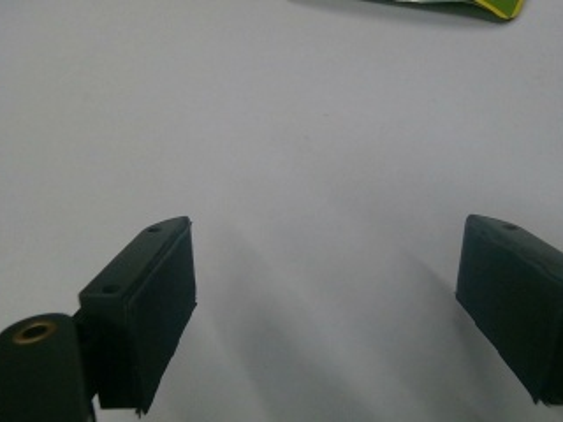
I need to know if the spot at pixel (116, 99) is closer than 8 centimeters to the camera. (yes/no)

no

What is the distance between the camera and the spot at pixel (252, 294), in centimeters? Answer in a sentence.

The distance between the lens and the spot at pixel (252, 294) is 12.2 centimeters.

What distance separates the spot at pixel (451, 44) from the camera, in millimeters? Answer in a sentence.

Seen from the camera, the spot at pixel (451, 44) lies at a depth of 160 millimeters.

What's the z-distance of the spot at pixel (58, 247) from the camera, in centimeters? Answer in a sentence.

In camera coordinates, the spot at pixel (58, 247) has a depth of 14.8 centimeters.

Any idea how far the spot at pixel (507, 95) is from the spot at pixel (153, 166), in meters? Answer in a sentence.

Measured in 3D, the distance from the spot at pixel (507, 95) to the spot at pixel (153, 166) is 0.141 meters.

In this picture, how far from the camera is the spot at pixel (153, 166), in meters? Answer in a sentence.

From the viewpoint of this photo, the spot at pixel (153, 166) is 0.159 meters away.

